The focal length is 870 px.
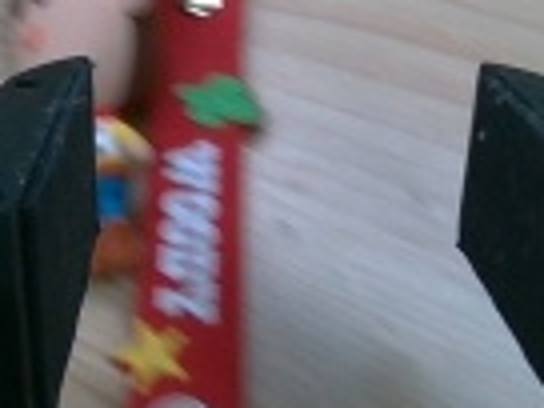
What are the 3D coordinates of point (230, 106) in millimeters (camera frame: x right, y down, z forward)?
(-7, -17, 147)

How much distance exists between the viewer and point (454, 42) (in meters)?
0.158

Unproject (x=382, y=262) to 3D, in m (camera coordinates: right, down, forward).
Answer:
(0.017, 0.009, 0.141)

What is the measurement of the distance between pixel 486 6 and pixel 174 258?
2.98 inches

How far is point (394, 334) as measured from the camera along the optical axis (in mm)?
136

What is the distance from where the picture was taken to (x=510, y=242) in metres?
0.096

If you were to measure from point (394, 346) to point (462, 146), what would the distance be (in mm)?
37

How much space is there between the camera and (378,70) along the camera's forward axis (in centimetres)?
15.6

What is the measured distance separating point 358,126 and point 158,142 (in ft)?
0.114

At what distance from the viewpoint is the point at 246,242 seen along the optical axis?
5.61 inches

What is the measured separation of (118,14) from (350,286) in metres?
0.057

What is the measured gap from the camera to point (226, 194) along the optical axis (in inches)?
5.56

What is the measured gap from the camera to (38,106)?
0.088 meters

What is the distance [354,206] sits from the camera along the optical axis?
145mm

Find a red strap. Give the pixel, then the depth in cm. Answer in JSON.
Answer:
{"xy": [194, 302], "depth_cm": 13.3}

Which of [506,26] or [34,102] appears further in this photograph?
[506,26]

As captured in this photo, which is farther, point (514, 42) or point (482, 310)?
point (514, 42)
